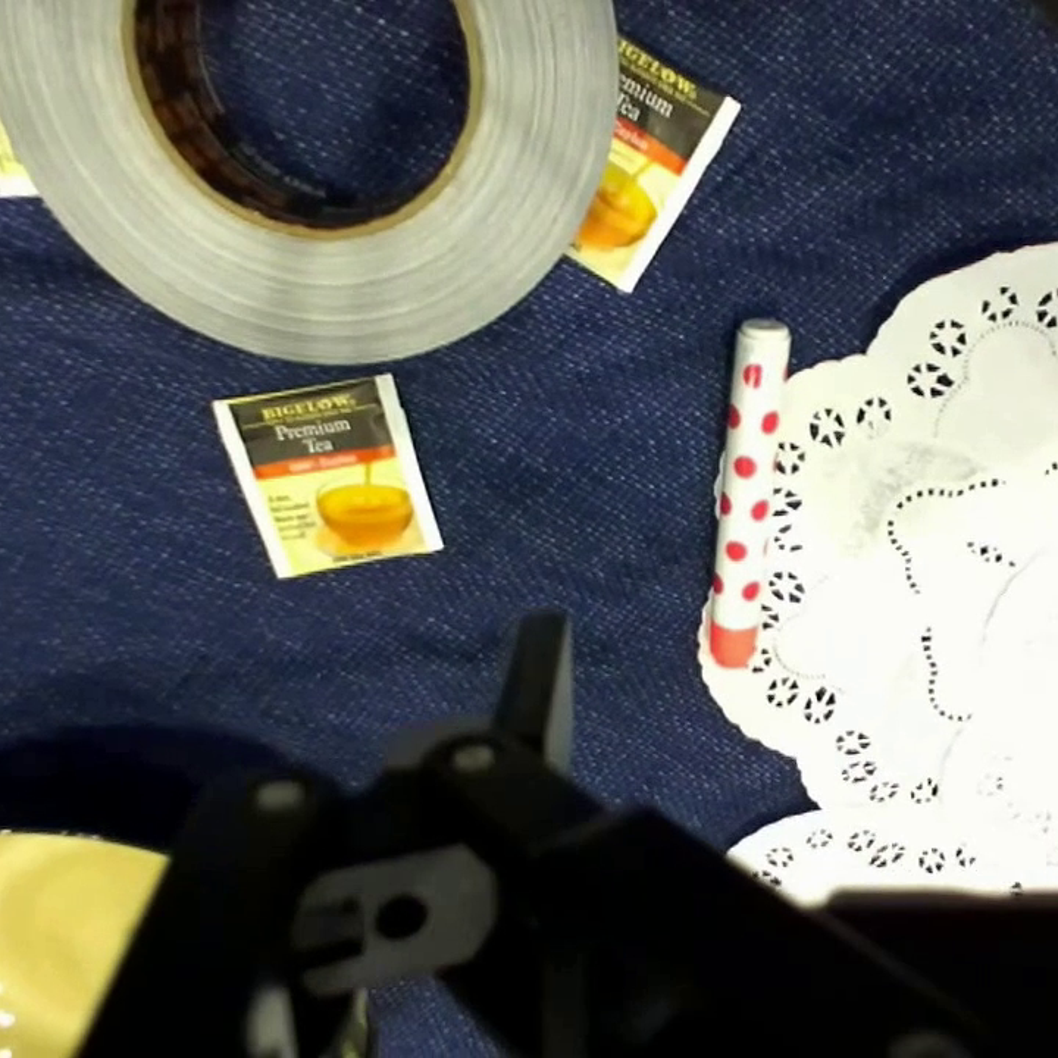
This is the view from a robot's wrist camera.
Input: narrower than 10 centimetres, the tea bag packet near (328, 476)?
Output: yes
